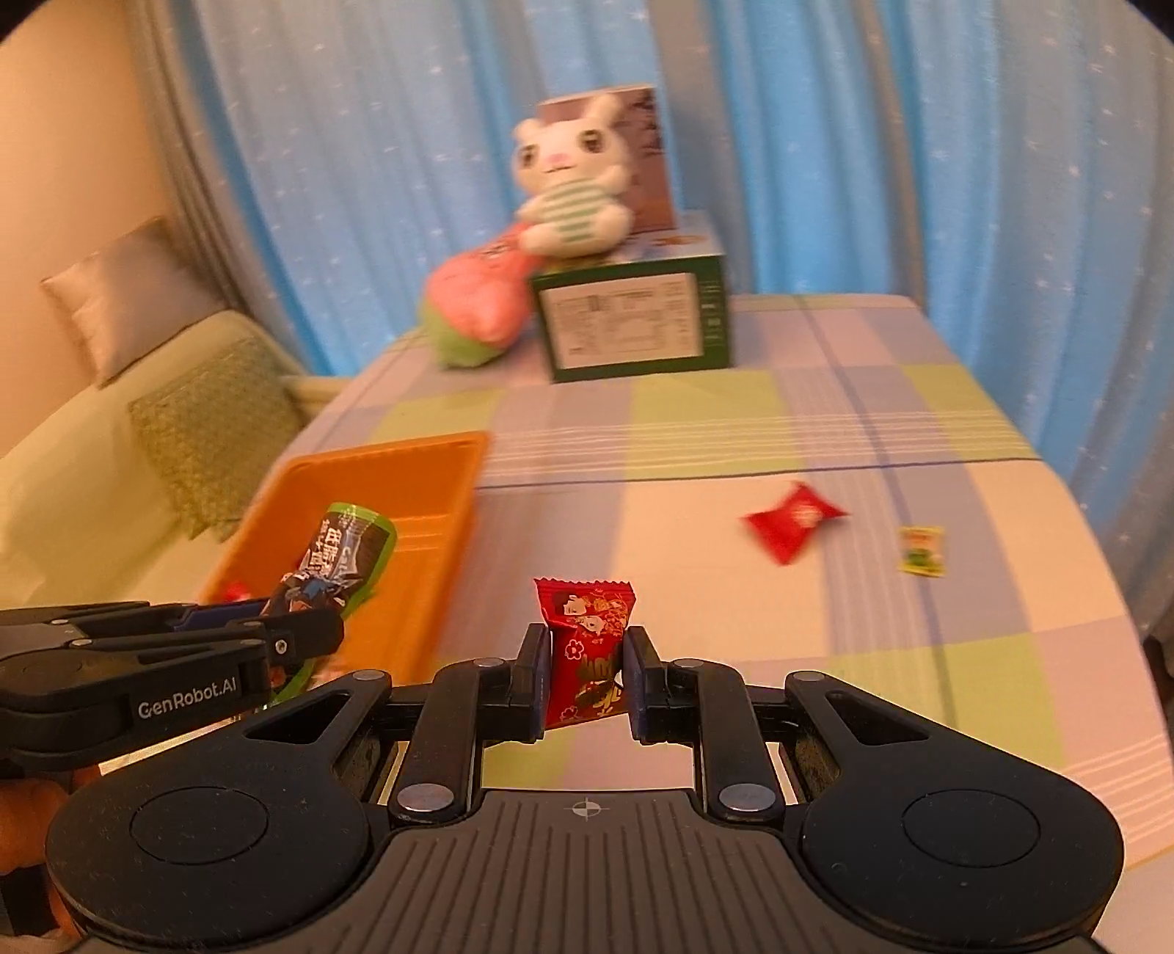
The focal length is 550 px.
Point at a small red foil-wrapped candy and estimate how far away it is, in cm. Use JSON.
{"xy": [588, 646], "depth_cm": 14.0}
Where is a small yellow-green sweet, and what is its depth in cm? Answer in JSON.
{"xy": [921, 550], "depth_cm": 33.0}
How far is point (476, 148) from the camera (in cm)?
80.0
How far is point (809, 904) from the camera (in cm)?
3.9
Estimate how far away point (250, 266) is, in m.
1.212
